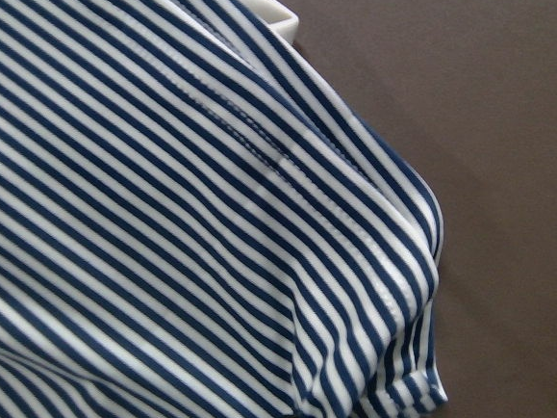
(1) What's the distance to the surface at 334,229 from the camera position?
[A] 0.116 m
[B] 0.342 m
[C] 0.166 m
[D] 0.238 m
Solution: C
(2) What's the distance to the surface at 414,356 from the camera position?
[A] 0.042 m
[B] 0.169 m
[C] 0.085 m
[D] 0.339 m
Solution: B
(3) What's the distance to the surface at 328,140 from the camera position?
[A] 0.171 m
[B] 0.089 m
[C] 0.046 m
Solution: A
